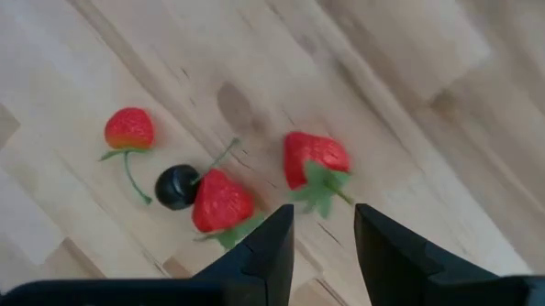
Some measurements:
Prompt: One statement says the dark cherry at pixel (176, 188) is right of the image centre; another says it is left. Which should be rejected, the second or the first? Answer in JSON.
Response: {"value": "the first"}

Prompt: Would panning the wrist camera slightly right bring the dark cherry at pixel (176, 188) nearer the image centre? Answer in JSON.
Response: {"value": "no"}

